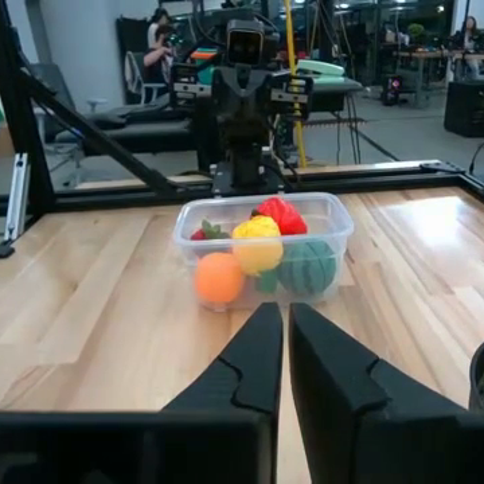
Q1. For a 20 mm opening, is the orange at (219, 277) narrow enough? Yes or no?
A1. No.

